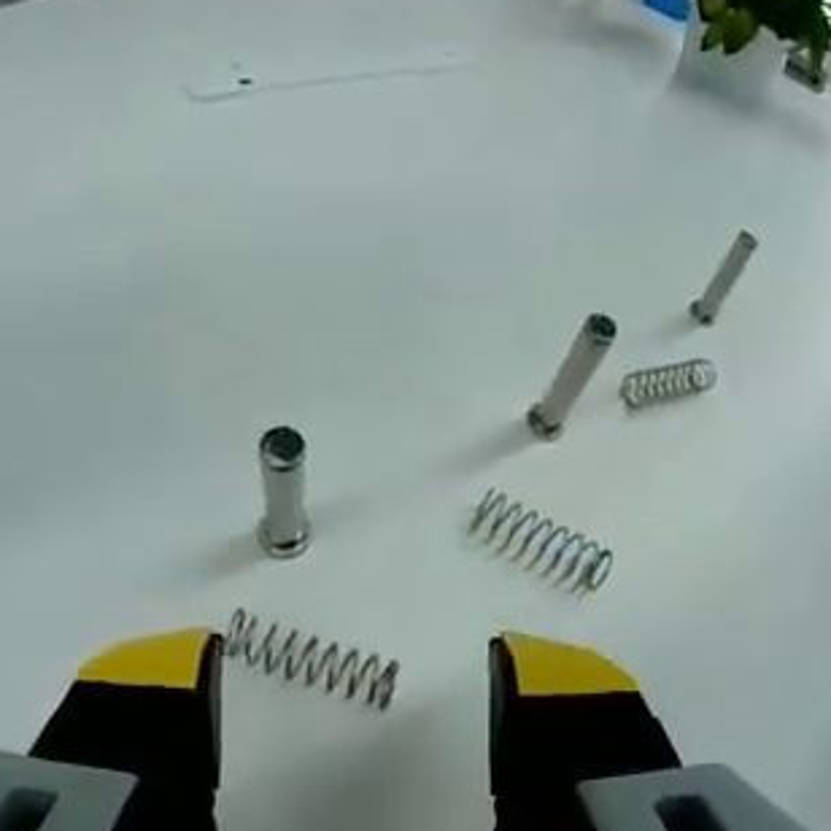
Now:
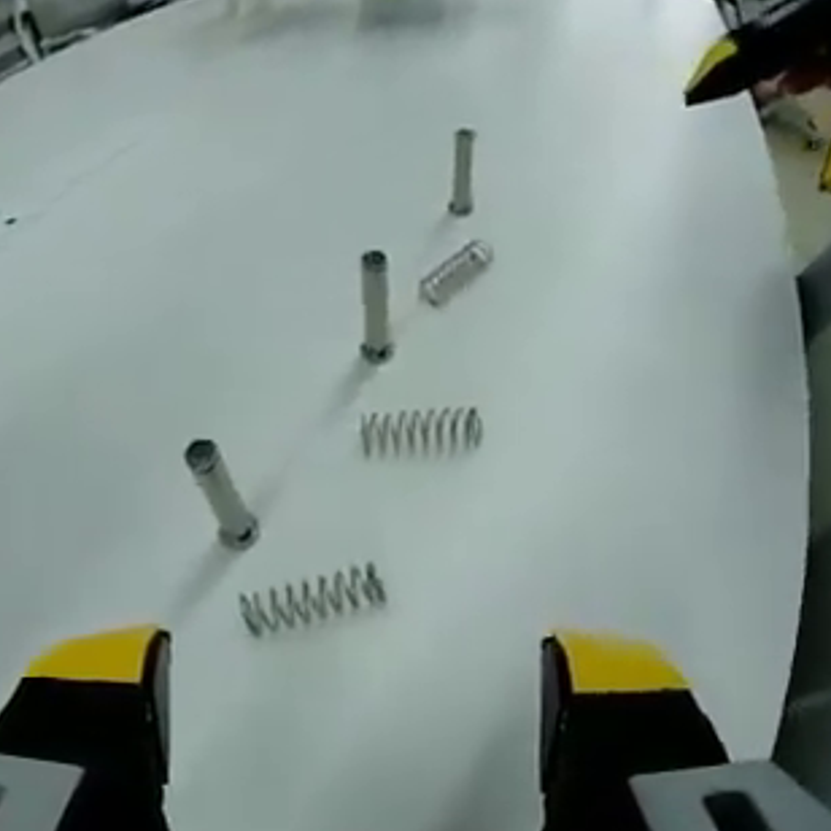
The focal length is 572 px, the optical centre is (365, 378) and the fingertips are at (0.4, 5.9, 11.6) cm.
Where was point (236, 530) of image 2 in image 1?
[280, 534]
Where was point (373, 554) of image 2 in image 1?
[404, 652]
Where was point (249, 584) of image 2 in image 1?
[261, 599]
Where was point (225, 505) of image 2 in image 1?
[282, 506]
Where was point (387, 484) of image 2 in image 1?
[470, 576]
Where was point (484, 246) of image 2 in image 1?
[708, 370]
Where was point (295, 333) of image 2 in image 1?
[468, 358]
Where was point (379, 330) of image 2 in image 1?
[561, 403]
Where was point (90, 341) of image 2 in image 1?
[253, 248]
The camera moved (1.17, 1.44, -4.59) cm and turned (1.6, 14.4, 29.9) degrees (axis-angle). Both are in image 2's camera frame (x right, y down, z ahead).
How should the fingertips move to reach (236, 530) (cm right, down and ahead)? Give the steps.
Match in image 1: (280, 534)
Lens distortion: small
Without the rotation = (280, 534) rotated by (-1.6, -14.4, -29.9) degrees = (232, 620)
Disparity in y = 620 - 530 = 90 px
Pixels from centre = 620 - 378 = 242 px
Depth = (focal length * move down - pixels from centre * move ahead) / disparity = (572 * 1.44 - 242 * (-4.59)) / 90 = (823.68 - (-1110.78)) / 90 = 1934.46 / 90 = 21.5 cm
Right of the camera ≈ -5.1 cm
Down from the camera ≈ 5.9 cm
From the fingertips = (right, down, depth) - fingertips = (-5.1, 5.9, 21.5) - (0.4, 5.9, 11.6) = (-5.5, 0.0, 9.9) cm
Between the fingers? no
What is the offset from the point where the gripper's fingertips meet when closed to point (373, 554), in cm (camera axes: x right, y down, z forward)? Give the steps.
Match in image 1: (404, 652)
Lens distortion: too large to triangulate
Depth ≈ 21.4 cm
Right of the camera ≈ 0.3 cm
Down from the camera ≈ 6.8 cm
From the fingertips = (right, down, depth) - fingertips = (0.3, 6.8, 21.4) - (0.4, 5.9, 11.6) = (-0.1, 0.9, 9.8) cm
Between the fingers? no
